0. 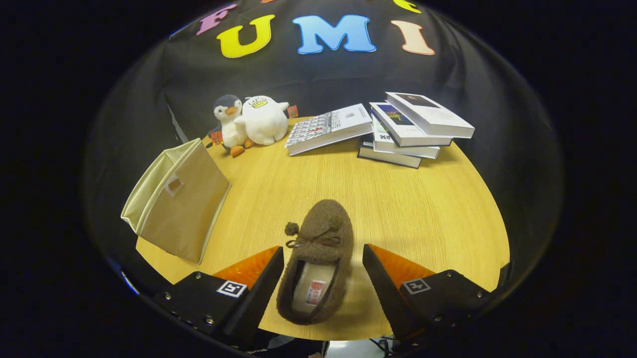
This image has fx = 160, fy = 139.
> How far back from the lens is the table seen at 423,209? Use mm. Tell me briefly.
Looks like 279 mm.
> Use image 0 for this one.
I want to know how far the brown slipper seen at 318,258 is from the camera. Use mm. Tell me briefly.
186 mm, roughly.
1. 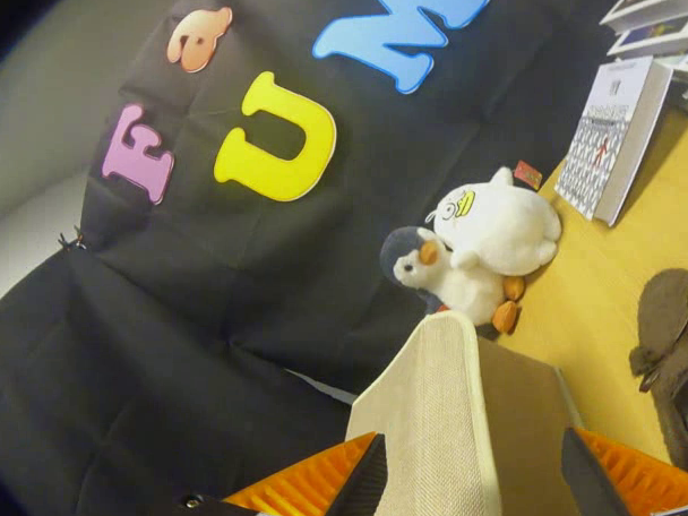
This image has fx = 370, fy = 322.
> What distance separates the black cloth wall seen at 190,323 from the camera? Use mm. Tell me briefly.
1100 mm or so.
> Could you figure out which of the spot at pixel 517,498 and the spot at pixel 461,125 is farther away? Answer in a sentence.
The more distant is the spot at pixel 461,125.
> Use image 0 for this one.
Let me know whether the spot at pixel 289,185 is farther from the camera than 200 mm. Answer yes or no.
Yes
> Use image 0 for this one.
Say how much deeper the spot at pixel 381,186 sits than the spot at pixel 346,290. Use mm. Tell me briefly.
129 mm farther.
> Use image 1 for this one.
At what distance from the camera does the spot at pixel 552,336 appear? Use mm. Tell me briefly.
About 393 mm.
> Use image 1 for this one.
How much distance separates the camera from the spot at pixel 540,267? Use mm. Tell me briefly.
About 494 mm from the camera.
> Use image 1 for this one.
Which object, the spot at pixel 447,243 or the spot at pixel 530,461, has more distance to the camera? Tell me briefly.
Looks like the spot at pixel 447,243.
